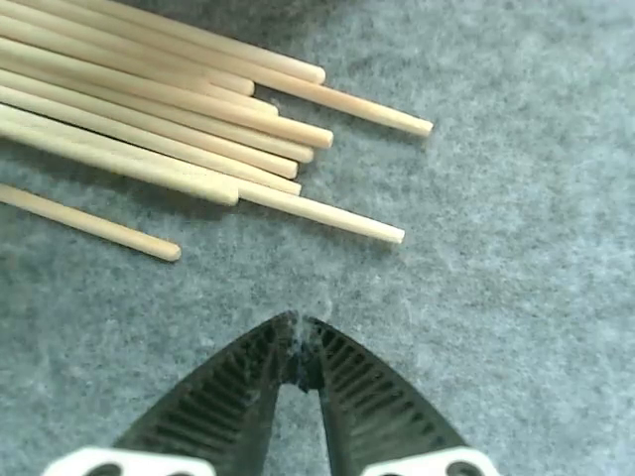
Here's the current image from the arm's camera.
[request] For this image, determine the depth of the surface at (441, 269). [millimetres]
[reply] approximately 138 millimetres
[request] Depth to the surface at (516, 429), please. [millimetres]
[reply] approximately 130 millimetres
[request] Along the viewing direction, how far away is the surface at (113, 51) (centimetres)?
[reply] approximately 15.1 centimetres
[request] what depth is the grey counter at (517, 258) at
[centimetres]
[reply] approximately 13.8 centimetres
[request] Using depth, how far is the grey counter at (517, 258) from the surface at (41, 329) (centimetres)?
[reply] approximately 15.0 centimetres
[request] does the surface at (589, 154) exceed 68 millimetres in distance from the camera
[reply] yes
